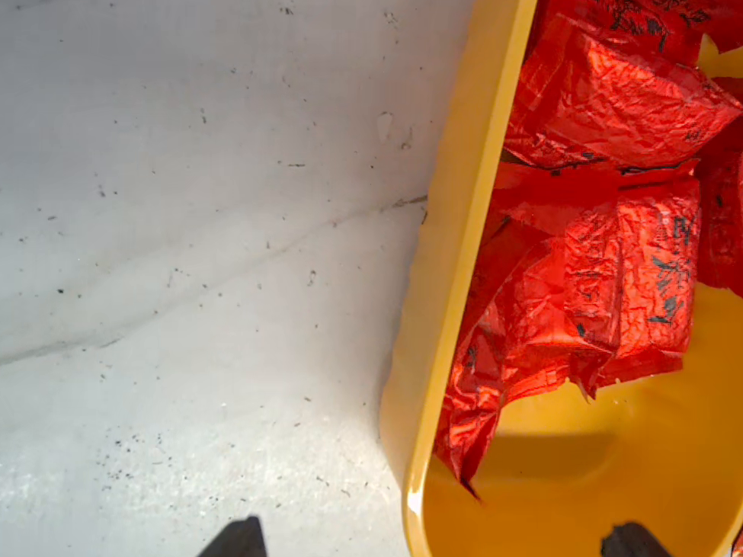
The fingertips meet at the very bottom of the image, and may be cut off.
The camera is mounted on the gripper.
[request] Sideways, where's the shallow yellow plastic storage box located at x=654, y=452 compared to the fingertips?
[reply] 0.107 m right
[request] Say the depth of the shallow yellow plastic storage box.
[reply] 0.257 m
